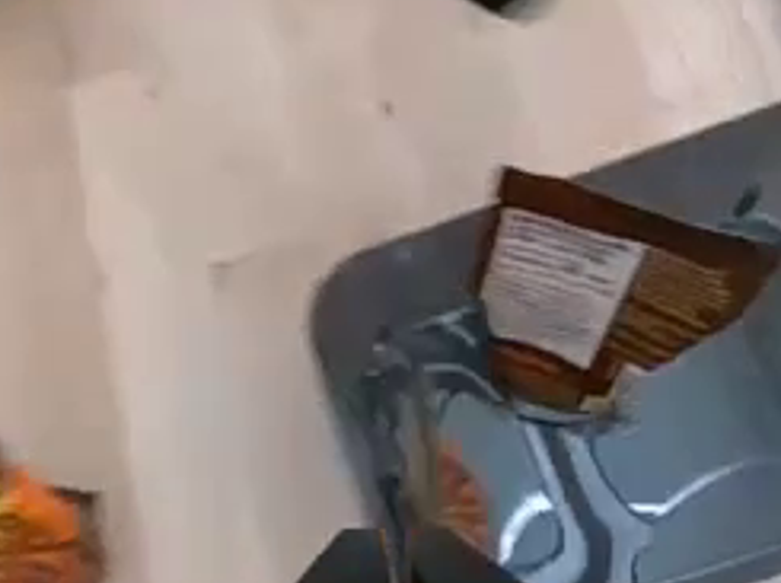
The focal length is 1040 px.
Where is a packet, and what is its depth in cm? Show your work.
Pixel: (613, 281)
Endpoints: (479, 270), (702, 338)
Size in pixels = √((702 - 479)² + (338 - 270)²) = 233 px
True size ≈ 7.1 cm
Distance from the camera = focal length × true size / size in pixels = 1040 × 7.1 / 233 = 31.7 cm
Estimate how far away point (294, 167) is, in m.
0.429
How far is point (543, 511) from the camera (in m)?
0.384
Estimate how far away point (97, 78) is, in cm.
45.2
